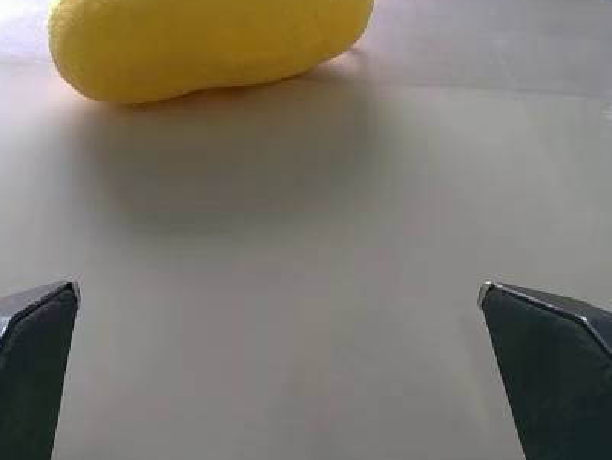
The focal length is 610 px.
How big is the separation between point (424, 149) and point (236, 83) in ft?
0.221

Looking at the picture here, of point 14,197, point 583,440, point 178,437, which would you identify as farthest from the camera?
point 14,197

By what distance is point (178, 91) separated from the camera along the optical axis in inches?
8.10

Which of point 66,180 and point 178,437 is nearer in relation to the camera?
point 178,437

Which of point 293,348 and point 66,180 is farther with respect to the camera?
point 66,180

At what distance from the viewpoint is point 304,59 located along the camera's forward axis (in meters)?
0.214

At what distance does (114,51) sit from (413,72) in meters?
0.113

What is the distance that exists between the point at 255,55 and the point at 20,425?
0.157m

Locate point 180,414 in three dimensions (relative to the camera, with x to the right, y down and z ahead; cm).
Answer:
(-2.4, 3.6, 11.3)

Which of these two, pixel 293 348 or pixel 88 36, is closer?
pixel 293 348

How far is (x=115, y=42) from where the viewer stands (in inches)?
7.22

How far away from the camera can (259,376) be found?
0.403 ft

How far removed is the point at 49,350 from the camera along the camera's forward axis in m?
0.083

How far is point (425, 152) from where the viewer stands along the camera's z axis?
20.0 cm

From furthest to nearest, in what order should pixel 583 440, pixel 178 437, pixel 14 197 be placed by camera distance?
pixel 14 197 → pixel 178 437 → pixel 583 440

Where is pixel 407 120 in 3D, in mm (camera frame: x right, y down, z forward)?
(34, -37, 214)

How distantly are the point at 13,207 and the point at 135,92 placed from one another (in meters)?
0.056

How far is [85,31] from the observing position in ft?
0.594

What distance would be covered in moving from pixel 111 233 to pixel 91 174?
0.031 m

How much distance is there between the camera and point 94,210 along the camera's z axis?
17.0 cm

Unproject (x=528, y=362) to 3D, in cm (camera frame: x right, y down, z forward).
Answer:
(3.3, 2.0, 9.2)

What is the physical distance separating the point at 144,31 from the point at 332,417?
0.130 m

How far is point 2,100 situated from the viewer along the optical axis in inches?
8.50
